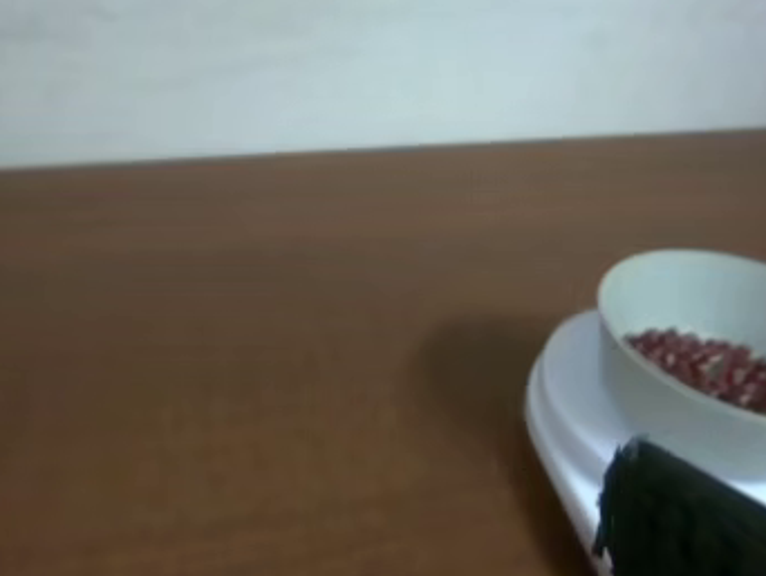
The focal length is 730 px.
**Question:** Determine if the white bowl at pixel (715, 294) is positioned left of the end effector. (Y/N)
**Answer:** N.

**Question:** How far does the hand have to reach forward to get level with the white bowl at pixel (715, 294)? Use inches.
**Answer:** 9.5 in.

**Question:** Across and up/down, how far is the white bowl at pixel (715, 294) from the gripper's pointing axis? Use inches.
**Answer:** 8.8 in right, 4.9 in down.

